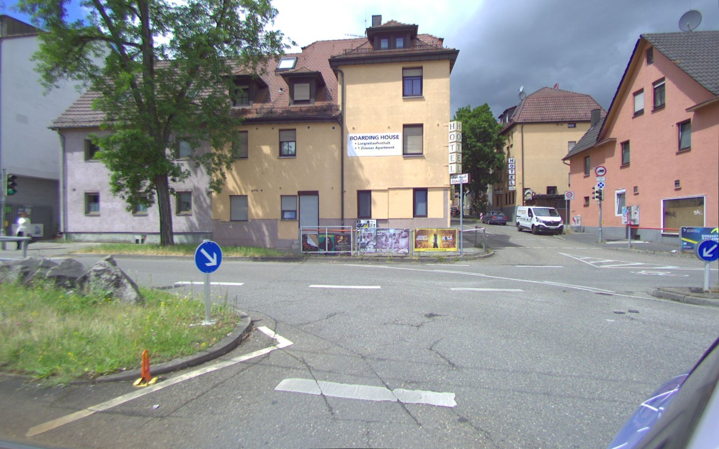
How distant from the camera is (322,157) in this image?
1736cm

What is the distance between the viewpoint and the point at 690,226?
603 inches

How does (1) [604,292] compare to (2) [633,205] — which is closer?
(1) [604,292]

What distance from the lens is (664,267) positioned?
37.9ft

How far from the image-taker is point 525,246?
716 inches

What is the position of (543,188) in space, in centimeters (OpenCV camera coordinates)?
(2045, -326, 4019)

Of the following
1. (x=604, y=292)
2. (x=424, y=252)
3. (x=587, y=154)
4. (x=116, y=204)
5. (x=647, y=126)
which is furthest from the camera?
(x=587, y=154)

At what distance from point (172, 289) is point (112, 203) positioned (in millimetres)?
14274

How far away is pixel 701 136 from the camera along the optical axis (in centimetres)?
1682

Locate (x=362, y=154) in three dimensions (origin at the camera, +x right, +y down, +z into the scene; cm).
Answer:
(37, -290, 1711)

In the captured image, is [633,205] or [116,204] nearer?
[116,204]

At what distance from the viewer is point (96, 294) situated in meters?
5.35

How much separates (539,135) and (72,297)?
1716 inches

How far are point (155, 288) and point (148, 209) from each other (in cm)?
1369

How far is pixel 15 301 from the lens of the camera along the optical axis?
501 cm

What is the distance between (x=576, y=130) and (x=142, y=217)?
4157 centimetres

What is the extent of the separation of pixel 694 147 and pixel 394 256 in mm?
15362

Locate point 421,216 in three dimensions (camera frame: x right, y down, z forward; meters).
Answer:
(3.05, -0.18, 16.87)

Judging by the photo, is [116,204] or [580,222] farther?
[580,222]

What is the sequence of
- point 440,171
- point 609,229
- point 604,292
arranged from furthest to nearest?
point 609,229 > point 440,171 > point 604,292

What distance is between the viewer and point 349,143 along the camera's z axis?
17.2 metres

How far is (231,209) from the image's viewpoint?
18050 mm

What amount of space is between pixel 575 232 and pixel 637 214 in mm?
4847
